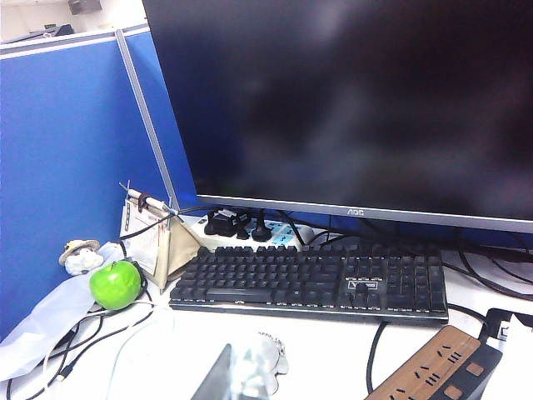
Prompt: Ignoring the half of the frame that the monitor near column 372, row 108 is in, which half remains to look at, left or right?
Response: left

Prompt: Going from the top of the image toward the bottom, which do you get to later: the brown power strip or the monitor?
Response: the brown power strip

Prompt: If the picture were mirrored top-to-bottom, would the brown power strip then sit nearer the bottom edge than the monitor?
Response: no

Prompt: If the brown power strip is nudged a bit to the left in the camera view, does the horizontal gap between it and the monitor shrink?
Response: yes

Prompt: To tow the brown power strip closer to the centre of the photo, which side of it should the rope be tied to, left or right?
Response: left

